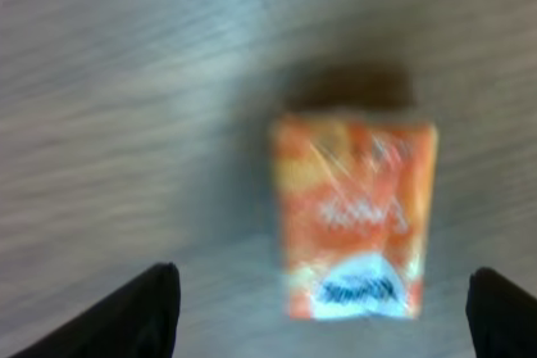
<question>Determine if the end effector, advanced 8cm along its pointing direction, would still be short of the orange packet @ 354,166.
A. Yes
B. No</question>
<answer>B</answer>
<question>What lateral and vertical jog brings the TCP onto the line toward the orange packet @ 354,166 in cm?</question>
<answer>Right: 0.9cm; up: 0.7cm</answer>
